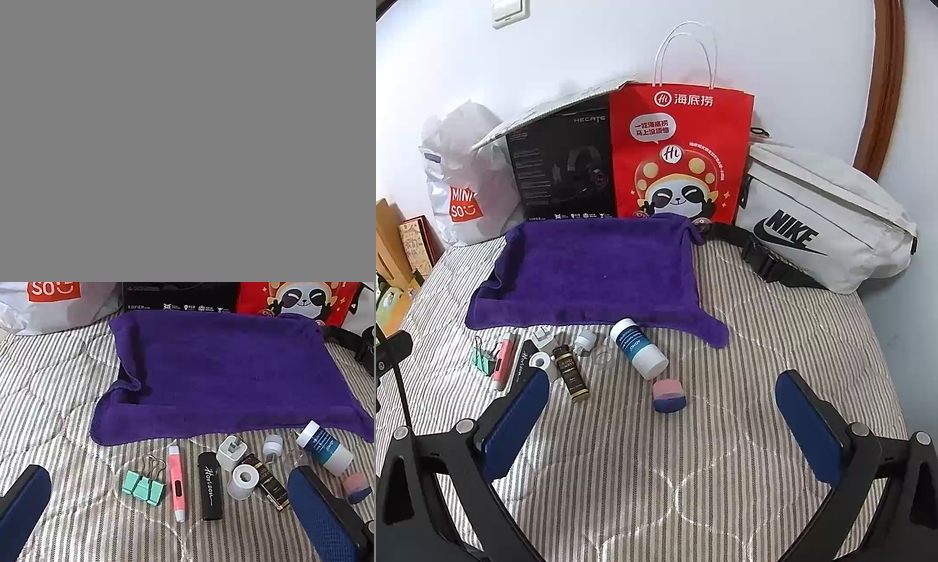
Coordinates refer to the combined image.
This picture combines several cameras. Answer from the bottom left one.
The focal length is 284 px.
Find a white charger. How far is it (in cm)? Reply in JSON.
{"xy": [232, 449], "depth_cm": 29.8}
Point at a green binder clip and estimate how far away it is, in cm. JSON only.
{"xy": [145, 483], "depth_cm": 28.2}
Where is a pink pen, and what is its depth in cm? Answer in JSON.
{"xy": [176, 481], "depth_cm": 28.4}
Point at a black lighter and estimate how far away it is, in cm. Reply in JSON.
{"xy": [210, 488], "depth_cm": 28.4}
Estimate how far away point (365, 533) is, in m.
0.061
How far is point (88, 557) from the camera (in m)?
0.233
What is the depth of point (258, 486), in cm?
29.7
